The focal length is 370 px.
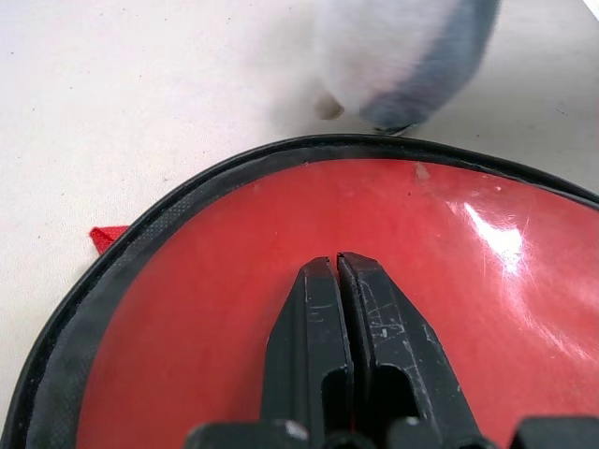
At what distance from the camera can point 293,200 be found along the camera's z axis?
119 millimetres

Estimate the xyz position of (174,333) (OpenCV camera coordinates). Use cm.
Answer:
(-3.2, 2.8, 9.5)

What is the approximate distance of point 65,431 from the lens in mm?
81

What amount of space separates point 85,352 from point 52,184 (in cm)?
8.0

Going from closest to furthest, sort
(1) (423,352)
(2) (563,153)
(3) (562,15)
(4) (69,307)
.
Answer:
(1) (423,352) < (4) (69,307) < (2) (563,153) < (3) (562,15)

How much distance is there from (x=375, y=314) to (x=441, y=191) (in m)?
0.068

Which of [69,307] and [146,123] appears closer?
[69,307]

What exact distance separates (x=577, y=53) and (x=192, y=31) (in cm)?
19.2

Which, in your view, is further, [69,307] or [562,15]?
[562,15]

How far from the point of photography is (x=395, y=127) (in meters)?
0.145

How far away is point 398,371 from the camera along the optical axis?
60 mm

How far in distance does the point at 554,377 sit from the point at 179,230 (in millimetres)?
109

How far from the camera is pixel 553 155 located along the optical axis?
14.6 centimetres

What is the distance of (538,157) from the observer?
14.6 centimetres

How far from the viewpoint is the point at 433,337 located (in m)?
0.068

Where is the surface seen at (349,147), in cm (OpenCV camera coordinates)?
(1.8, -2.8, 13.1)

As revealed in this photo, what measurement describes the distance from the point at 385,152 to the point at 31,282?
0.125 metres

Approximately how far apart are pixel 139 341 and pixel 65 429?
0.023 metres

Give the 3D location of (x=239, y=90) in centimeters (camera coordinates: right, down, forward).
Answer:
(-2.8, -6.3, 16.9)

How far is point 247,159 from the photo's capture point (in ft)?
0.416

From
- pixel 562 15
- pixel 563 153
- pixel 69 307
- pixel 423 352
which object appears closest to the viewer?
pixel 423 352

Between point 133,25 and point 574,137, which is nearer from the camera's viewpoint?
point 574,137

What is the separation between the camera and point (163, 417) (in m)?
0.084
